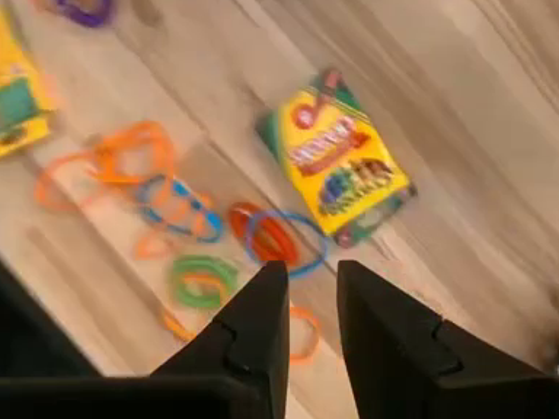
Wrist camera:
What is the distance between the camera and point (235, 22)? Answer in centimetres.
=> Approximately 33.6 cm.
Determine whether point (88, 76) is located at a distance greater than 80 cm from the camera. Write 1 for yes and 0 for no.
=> 0
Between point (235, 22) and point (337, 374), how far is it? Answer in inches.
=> Roughly 11.1 in.
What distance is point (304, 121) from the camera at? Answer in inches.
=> Estimated at 12.9 in.
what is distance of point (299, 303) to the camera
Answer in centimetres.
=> It's 37.2 cm away.
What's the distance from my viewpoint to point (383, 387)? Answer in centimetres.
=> Its depth is about 7.6 cm.
